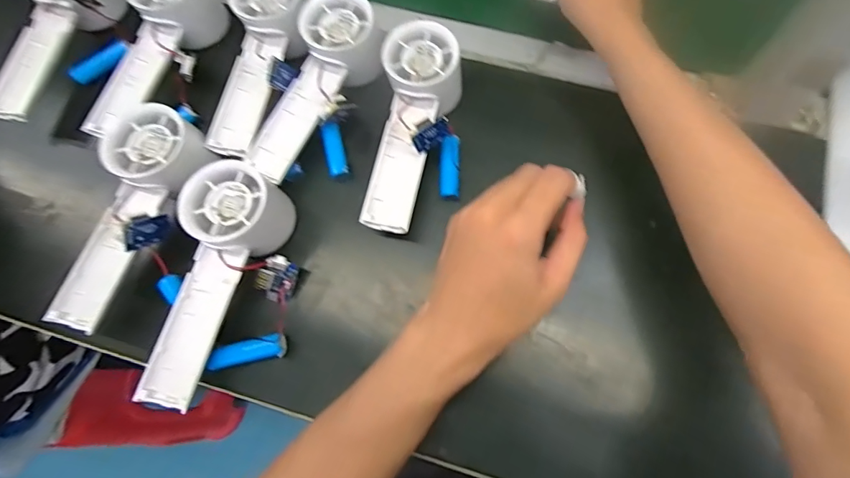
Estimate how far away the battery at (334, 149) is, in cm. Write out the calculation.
Opposite edges: (328, 120), (339, 178)
Real span ≈ 4.7 cm
Span in pixels = sqrt((339 - 328)^2 + (178 - 120)^2) = 59 px
Focal length ≈ 450 px
Depth = focal length * real span / span in pixels = 450 * 4.7 / 59 = 35.8 cm
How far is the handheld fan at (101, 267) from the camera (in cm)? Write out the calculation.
Opposite edges: (183, 118), (43, 321)
Real span ≈ 17.6 cm
Span in pixels = sqrt((183 - 43)^2 + (321 - 118)^2) = 247 px
Depth = focal length * real span / span in pixels = 450 * 17.6 / 247 = 32.1 cm
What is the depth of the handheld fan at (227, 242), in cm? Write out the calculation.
Opposite edges: (268, 182), (134, 402)
Real span ≈ 17.6 cm
Span in pixels = sqrt((268 - 134)^2 + (402 - 182)^2) = 258 px
Depth = focal length * real span / span in pixels = 450 * 17.6 / 258 = 30.7 cm
